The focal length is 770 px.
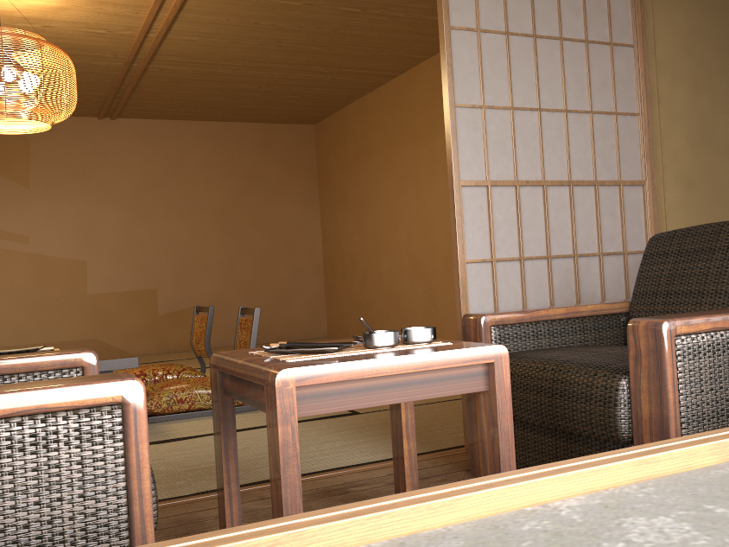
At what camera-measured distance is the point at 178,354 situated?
311 inches

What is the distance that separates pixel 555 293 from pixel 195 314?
2.73m

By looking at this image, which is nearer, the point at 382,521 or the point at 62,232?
the point at 382,521

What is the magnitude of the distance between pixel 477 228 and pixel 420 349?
1.82 m

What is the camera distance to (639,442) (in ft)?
5.90

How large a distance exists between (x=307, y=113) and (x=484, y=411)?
7043 millimetres

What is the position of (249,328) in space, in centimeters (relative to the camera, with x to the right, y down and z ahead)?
(-64, 31, 430)

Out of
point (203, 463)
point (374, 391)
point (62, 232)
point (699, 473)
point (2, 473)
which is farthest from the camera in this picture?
point (62, 232)

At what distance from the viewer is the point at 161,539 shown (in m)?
2.06

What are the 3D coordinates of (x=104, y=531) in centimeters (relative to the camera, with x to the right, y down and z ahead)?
(-41, 40, 121)

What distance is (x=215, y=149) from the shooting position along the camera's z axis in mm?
8515

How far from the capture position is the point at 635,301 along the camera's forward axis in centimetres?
260

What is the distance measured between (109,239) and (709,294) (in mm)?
6811

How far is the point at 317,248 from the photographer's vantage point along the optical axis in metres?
8.98

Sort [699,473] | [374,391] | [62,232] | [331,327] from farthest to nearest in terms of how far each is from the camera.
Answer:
[331,327] → [62,232] → [374,391] → [699,473]

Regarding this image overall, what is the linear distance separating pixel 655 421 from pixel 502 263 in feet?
6.99

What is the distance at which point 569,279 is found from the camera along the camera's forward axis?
4.09 m

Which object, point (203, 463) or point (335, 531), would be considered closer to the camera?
point (335, 531)

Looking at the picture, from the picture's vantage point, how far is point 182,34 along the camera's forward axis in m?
5.55

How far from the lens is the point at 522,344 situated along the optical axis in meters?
2.45

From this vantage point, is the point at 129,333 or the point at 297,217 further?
the point at 297,217

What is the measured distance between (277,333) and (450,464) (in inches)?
245

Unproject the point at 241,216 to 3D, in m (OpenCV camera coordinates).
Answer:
(-1.38, -0.64, 8.61)
